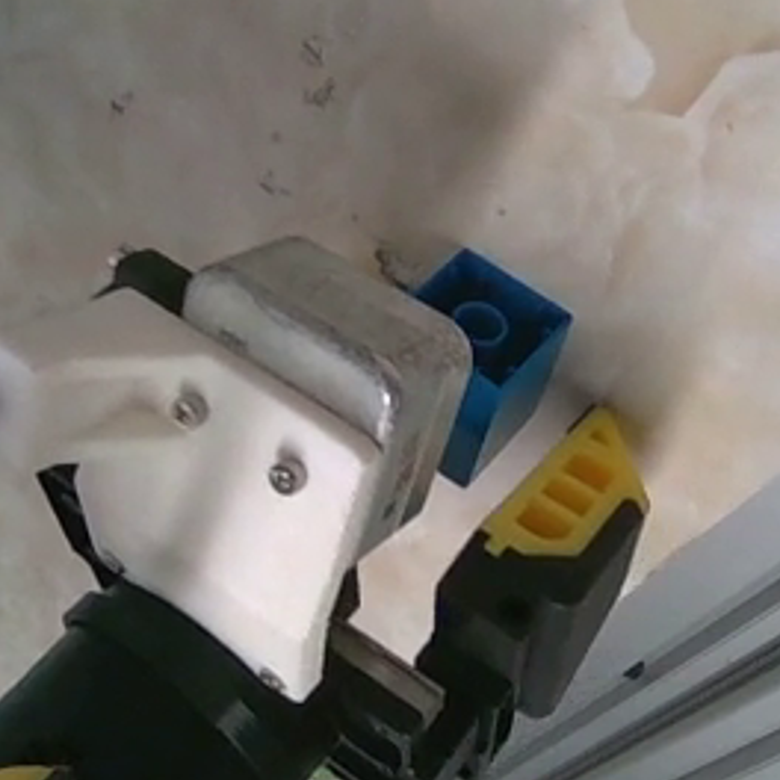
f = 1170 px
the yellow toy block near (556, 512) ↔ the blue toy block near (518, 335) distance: 4.6cm
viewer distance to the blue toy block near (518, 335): 26.8cm
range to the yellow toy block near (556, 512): 24.4cm
